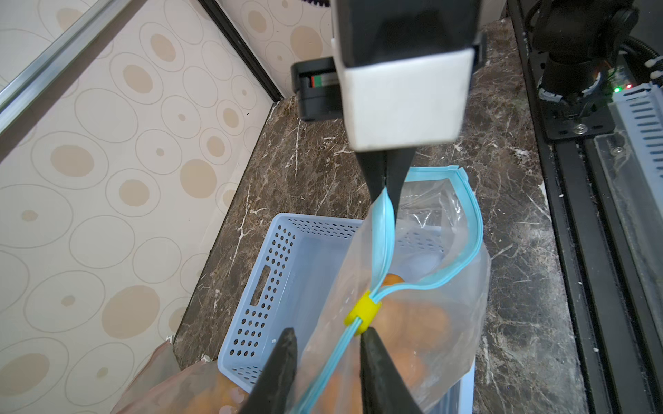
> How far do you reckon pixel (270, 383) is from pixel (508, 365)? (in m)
0.33 m
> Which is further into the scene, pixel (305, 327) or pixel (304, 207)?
pixel (304, 207)
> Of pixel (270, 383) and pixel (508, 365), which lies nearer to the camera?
pixel (270, 383)
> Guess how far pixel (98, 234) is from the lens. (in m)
0.48 m
